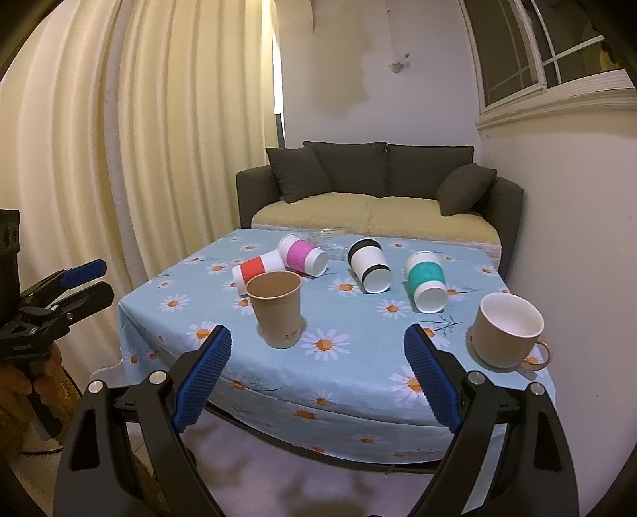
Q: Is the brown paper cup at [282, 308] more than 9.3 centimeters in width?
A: nope
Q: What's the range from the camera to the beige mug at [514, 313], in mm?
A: 245 millimeters
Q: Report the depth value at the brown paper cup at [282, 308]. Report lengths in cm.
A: 28.3 centimeters
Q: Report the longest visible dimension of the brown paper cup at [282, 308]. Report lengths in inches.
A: 4.1 inches
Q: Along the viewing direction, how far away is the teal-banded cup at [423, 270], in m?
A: 0.373 meters
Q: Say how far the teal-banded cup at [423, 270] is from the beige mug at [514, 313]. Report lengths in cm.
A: 16.8 centimeters
